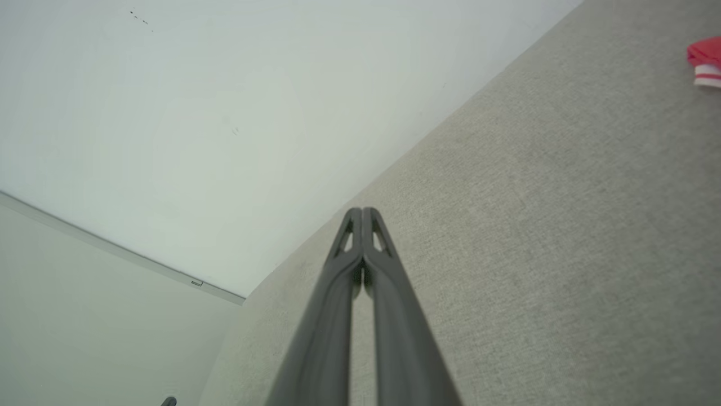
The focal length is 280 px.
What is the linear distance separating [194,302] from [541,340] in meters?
1.165

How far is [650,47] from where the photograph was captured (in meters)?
0.203

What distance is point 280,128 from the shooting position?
62.8 cm

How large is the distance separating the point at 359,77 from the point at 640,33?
42.5 cm

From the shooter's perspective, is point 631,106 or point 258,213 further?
point 258,213

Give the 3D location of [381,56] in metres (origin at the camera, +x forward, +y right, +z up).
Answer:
(0.528, 0.044, 0.276)

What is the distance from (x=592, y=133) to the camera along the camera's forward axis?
202 mm

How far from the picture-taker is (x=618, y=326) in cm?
13.5

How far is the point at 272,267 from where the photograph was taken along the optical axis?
93.8 centimetres

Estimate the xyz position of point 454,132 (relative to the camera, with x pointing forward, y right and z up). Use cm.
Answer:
(36.5, 12.8, 9.0)

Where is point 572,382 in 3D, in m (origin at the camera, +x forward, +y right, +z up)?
(0.138, 0.113, -0.096)

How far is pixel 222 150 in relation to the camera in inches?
26.62

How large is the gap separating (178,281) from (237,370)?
714 millimetres

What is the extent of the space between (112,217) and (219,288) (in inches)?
17.03

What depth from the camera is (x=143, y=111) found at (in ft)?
2.066

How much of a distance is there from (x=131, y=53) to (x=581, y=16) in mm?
776

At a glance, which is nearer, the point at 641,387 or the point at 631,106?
the point at 641,387

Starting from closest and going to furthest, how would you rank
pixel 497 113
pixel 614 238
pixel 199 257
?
pixel 614 238
pixel 497 113
pixel 199 257

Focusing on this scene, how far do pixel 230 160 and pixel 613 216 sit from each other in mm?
720

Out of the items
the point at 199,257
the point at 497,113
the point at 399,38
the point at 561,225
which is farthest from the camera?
the point at 199,257

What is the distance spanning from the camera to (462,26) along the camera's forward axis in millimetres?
490

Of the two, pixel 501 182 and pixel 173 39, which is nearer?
pixel 501 182

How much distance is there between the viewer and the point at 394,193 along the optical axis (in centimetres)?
39.2
